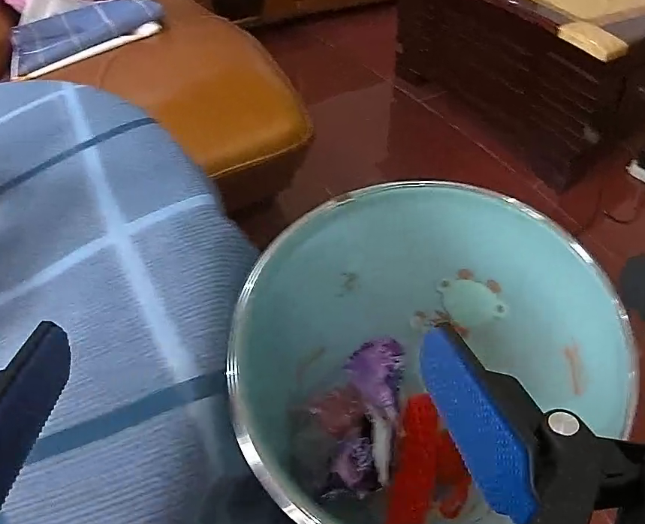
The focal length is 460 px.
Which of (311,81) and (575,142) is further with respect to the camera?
(311,81)

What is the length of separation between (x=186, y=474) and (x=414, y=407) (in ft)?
0.712

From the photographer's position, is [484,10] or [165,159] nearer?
[165,159]

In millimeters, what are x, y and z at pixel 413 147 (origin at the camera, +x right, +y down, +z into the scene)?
(270, -324, 1303)

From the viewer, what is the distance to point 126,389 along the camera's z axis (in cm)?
18.5

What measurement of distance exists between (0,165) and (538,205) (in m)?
1.196

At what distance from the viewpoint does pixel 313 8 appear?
177.3cm

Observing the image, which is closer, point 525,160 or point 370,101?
point 525,160

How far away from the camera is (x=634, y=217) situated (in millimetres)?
1106

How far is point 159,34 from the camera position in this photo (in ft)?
3.019

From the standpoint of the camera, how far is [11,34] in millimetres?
915

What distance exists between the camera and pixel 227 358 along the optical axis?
0.210 meters

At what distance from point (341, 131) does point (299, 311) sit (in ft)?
3.736

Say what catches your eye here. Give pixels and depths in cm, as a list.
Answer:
- basin (529, 233): 27.9 cm

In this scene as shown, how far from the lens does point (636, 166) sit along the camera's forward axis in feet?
3.937

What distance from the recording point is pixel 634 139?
132.1 cm

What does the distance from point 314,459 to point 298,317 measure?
0.411ft

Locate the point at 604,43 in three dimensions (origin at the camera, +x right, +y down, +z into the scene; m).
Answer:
(0.679, -0.464, 0.841)
